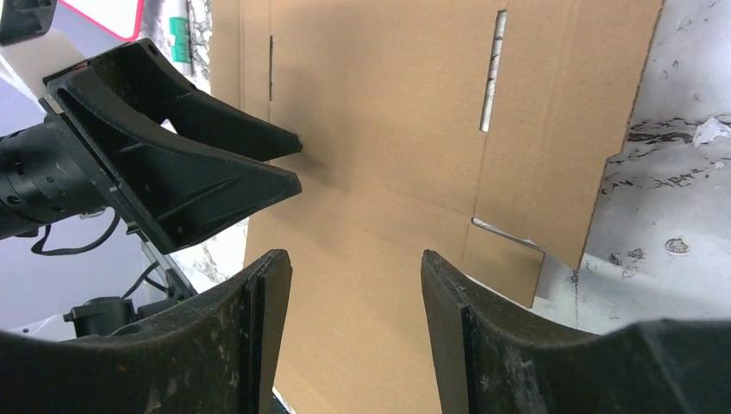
the cardboard @ 379,147 L/R - right
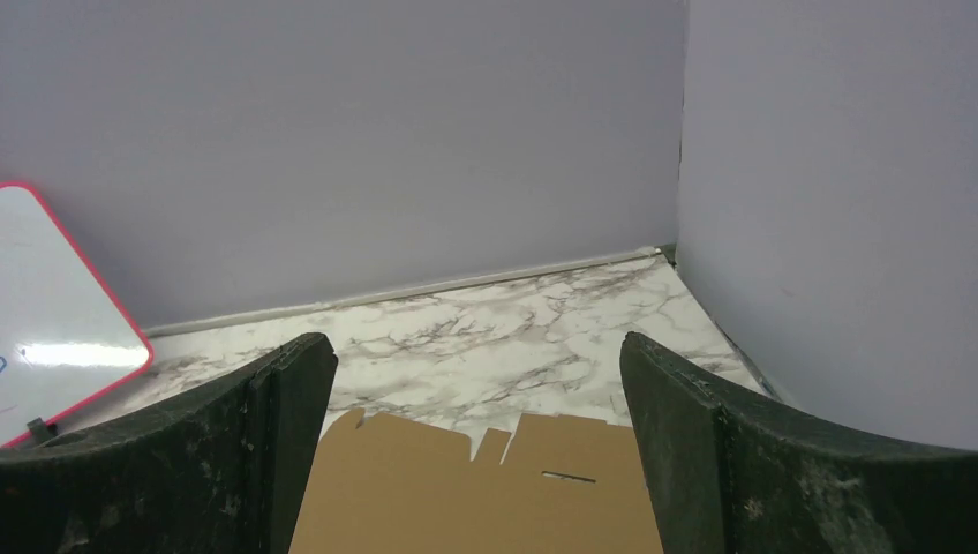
the sheet @ 473,492 L/R - left
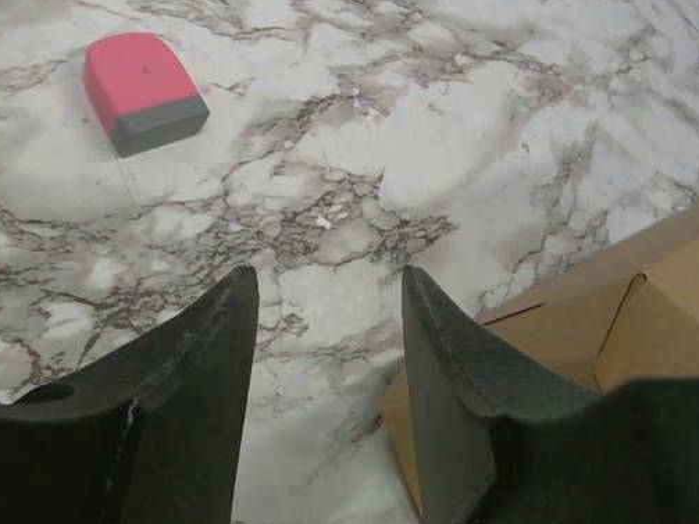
the box @ 652,300 L/R - right
